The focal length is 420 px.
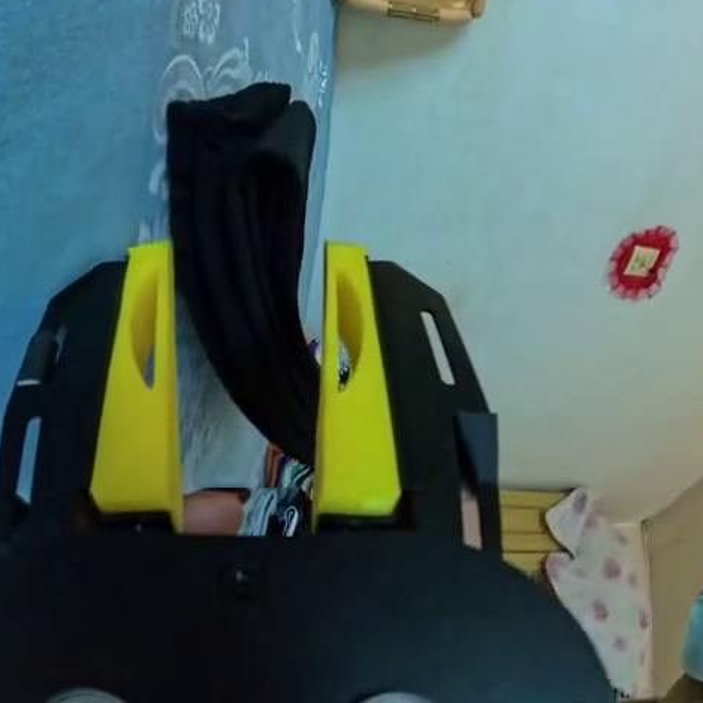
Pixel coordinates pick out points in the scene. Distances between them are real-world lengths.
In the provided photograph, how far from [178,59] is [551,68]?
3.699 feet

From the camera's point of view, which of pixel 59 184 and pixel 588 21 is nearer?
pixel 59 184

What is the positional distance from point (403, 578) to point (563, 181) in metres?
1.354

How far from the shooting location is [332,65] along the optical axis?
2.901ft

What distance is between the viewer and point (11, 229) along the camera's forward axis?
0.314 feet

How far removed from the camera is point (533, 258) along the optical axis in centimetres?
133.9

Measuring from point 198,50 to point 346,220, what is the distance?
1110 millimetres

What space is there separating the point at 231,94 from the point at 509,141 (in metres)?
1.037

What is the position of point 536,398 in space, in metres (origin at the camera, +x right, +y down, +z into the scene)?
(0.836, 0.232, 1.871)

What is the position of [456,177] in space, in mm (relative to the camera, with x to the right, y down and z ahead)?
(322, -481, 1148)

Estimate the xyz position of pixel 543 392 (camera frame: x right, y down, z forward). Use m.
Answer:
(0.859, 0.205, 1.842)

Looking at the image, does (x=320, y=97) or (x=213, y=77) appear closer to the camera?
(x=213, y=77)

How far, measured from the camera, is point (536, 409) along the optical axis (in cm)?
193.0

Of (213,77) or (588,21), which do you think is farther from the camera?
(588,21)

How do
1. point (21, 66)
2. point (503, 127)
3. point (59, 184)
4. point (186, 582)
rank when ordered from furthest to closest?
point (503, 127) > point (59, 184) > point (21, 66) > point (186, 582)

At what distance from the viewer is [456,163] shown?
111.6 cm

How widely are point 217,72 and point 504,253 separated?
1255 millimetres

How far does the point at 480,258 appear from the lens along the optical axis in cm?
135.0

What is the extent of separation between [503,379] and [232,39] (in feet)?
5.710

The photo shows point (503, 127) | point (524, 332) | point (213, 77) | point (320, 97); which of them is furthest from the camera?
point (524, 332)

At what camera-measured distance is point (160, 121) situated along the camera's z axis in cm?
17.1

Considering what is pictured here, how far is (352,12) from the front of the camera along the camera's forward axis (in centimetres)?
81.8

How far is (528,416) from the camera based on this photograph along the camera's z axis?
1.972 meters
